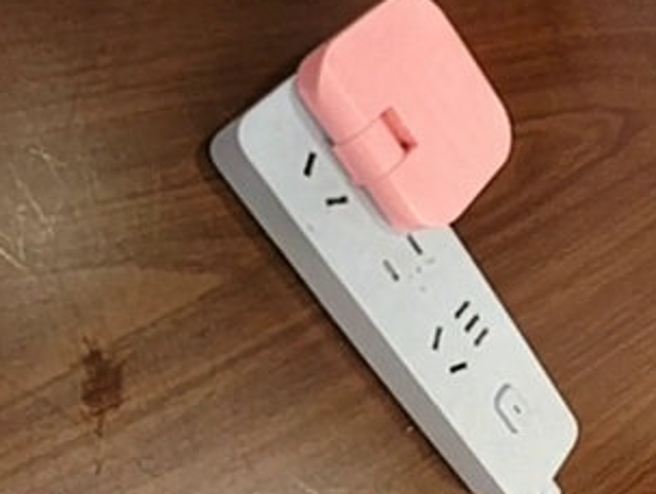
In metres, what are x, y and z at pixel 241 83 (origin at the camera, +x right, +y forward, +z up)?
(-0.028, 0.232, 0.053)

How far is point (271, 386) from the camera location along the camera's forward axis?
0.231 meters

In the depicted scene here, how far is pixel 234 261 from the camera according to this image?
0.745ft

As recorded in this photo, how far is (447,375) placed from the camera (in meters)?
0.233

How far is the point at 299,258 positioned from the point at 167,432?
0.218 ft

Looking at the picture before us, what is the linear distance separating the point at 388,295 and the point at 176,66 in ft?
0.319

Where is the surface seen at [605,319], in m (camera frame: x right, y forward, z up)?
(0.128, 0.319, -0.034)

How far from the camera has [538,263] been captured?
29.7 centimetres

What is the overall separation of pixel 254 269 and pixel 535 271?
129 mm

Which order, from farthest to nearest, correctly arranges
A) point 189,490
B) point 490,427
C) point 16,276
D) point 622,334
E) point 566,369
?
point 622,334 > point 566,369 > point 490,427 > point 189,490 > point 16,276

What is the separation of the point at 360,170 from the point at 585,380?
16.9cm

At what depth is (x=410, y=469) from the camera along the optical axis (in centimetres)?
25.6

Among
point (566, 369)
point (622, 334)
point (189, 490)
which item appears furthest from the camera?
point (622, 334)

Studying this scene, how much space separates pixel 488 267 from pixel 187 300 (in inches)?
4.88

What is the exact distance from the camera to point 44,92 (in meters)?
0.199

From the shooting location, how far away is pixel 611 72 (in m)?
0.337

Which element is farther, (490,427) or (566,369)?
(566,369)

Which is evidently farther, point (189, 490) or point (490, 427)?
point (490, 427)

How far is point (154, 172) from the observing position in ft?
0.707

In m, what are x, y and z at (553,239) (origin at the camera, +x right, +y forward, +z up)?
(0.097, 0.304, 0.003)

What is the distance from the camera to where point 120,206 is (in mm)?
209

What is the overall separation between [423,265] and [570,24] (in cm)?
16.8
